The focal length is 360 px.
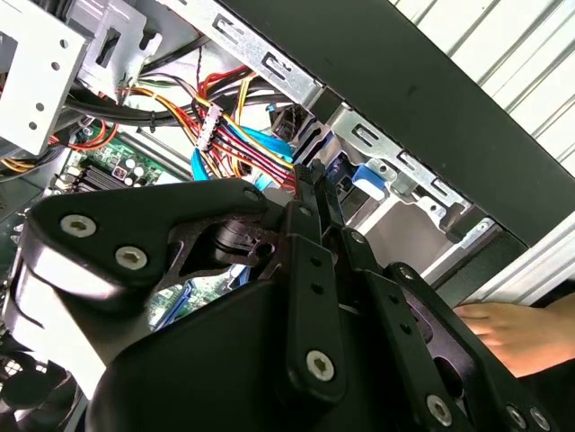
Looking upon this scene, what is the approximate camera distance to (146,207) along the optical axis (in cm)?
8.4

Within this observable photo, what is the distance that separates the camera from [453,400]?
70mm

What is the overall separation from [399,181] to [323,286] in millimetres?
117

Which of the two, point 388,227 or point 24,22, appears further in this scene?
point 388,227

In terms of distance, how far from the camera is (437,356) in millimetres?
103

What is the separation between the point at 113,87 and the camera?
9.74 inches

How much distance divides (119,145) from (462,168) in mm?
279

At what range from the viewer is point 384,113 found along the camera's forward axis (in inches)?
5.73

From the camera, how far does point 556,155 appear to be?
13.47 inches

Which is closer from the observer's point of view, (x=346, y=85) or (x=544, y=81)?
(x=346, y=85)

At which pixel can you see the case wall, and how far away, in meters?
[431,100], 0.143 meters

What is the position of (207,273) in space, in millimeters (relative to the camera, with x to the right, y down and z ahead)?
(-24, 18, 108)

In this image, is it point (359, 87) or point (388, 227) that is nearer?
point (359, 87)

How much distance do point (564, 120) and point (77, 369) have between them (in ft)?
1.351

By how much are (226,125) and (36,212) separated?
96mm

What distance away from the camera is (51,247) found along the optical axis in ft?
0.207

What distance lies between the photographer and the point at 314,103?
5.83 inches

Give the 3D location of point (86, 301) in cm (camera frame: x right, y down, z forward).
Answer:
(-3.8, 1.6, 6.7)
